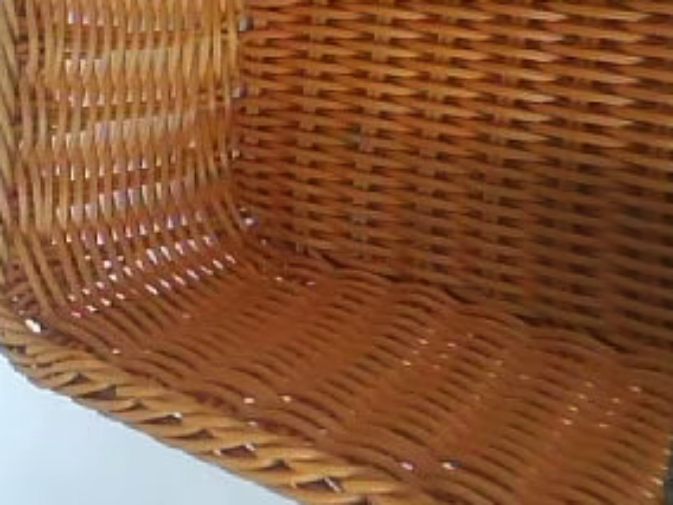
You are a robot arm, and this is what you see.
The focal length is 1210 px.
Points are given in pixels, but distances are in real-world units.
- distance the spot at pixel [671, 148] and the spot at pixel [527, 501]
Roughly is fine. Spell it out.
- Ten centimetres
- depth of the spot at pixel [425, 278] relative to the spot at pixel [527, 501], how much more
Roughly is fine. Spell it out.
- Eight centimetres
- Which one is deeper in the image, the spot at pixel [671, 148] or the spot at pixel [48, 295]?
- The spot at pixel [48, 295]
